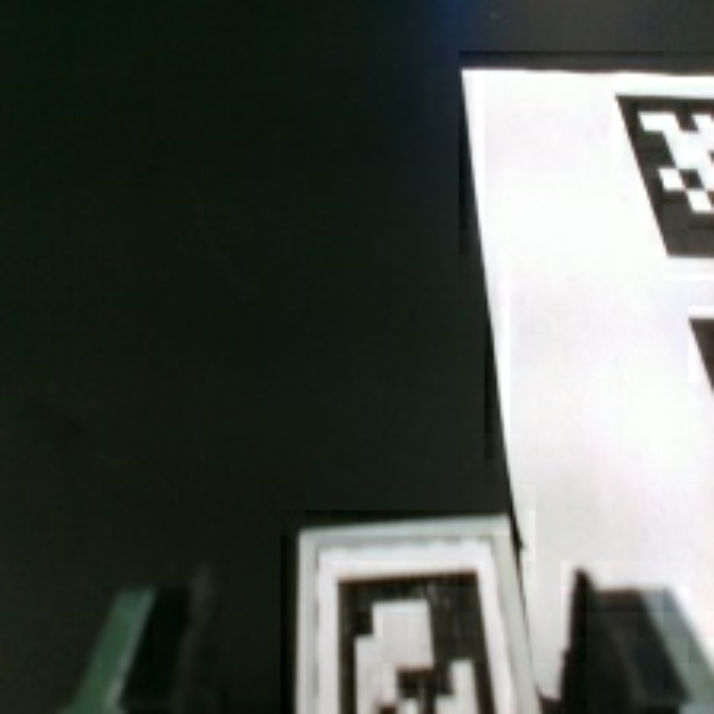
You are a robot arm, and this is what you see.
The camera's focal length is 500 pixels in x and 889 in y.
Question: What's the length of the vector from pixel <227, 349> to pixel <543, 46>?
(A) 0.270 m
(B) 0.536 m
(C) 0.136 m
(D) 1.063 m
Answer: C

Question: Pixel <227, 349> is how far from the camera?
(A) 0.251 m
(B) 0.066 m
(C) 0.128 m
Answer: C

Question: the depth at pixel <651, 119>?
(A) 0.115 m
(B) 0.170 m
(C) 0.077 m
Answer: B

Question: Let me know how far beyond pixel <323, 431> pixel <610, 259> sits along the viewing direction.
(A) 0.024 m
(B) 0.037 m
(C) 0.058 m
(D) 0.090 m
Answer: A

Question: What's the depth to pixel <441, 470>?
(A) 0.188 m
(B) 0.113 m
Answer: B

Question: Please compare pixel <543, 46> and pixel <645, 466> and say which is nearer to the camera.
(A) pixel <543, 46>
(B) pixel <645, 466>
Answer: B

